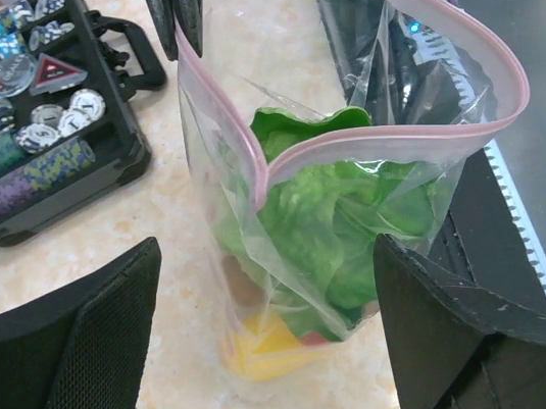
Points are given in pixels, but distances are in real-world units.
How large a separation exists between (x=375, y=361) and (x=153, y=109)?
1.264 ft

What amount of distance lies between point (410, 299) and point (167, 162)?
0.442 m

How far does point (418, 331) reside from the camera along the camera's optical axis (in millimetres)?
106

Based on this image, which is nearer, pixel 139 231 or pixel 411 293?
pixel 411 293

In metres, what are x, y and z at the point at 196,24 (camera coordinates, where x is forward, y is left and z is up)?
(0.145, 0.025, 0.060)

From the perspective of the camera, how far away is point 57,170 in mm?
468

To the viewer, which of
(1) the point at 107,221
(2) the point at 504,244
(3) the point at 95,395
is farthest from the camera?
(1) the point at 107,221

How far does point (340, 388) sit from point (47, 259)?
0.349 m

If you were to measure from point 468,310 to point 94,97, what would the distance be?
20.21 inches

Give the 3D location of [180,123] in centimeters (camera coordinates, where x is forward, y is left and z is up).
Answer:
(53.4, 11.3, 9.9)

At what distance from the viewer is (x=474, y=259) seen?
0.408m

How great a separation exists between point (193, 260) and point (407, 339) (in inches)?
14.68

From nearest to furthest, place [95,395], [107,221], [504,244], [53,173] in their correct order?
1. [95,395]
2. [504,244]
3. [53,173]
4. [107,221]

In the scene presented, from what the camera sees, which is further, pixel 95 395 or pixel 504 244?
pixel 504 244

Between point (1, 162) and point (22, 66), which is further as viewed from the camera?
point (22, 66)

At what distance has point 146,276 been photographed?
0.131 meters

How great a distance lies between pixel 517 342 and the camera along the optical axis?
65 mm

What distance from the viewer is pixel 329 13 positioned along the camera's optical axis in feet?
1.796

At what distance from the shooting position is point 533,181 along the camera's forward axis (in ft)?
1.396

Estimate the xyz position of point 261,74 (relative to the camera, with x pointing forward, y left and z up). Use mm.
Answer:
(537, 14, 160)

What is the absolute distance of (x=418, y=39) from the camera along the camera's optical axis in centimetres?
50.6

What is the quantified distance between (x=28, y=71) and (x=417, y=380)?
1.896 feet

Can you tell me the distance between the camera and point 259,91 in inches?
20.80
